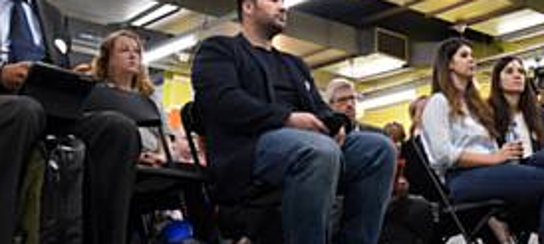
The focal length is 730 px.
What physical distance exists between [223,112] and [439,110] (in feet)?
3.58

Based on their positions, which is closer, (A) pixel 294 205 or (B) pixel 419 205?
(A) pixel 294 205

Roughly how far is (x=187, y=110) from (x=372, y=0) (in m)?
7.48

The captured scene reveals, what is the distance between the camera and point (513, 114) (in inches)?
123

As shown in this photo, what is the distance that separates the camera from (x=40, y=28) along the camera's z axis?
2.14 metres

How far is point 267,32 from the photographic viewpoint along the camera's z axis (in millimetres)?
2612

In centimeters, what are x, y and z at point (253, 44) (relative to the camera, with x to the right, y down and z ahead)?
(-7, -28, 260)

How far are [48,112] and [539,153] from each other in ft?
6.25

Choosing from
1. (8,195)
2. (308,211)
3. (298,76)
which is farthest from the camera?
(298,76)

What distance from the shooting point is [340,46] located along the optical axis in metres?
10.0

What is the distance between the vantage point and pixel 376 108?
12.8 meters

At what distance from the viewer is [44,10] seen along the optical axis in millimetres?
2179

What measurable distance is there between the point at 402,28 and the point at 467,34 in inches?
37.3

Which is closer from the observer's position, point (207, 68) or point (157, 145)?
point (207, 68)

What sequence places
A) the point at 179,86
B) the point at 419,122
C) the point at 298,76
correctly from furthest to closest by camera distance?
the point at 179,86
the point at 419,122
the point at 298,76

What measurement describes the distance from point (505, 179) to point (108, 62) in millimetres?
1986

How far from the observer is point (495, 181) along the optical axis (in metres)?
2.75

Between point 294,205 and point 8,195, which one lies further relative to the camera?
point 294,205

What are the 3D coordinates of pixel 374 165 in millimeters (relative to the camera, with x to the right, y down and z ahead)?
(323, 136, 2292)

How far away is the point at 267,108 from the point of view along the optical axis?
2.24 meters

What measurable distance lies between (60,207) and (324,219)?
0.75 meters

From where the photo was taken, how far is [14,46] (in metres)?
2.05

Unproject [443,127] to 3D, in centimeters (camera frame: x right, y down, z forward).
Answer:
(70, 2, 292)
